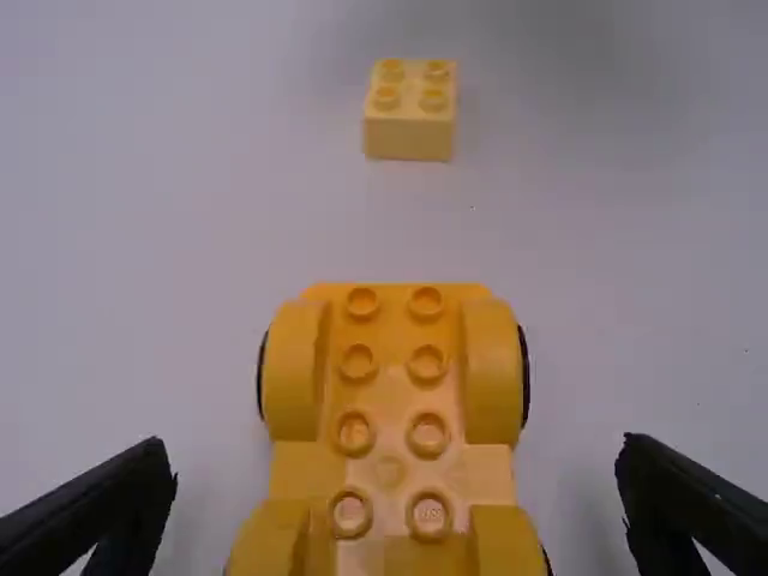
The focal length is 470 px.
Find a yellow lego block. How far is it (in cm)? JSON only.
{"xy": [409, 125], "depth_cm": 16.3}
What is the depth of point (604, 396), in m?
0.127
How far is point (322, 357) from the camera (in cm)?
10.5
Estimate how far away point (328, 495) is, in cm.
9.3
